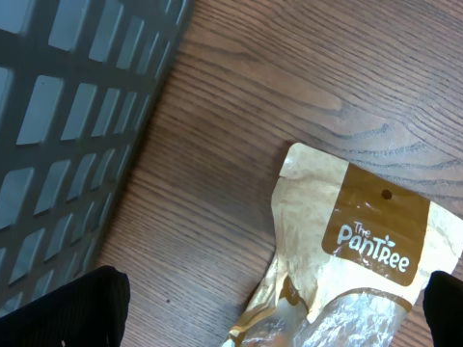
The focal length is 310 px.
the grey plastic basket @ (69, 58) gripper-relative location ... Left: 0.073m, then up: 0.060m, then forward: 0.048m
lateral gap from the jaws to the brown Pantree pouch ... Right: 0.064m
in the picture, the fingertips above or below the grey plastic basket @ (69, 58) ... Below
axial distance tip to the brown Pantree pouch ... 0.099m
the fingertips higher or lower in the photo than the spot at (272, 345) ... Higher
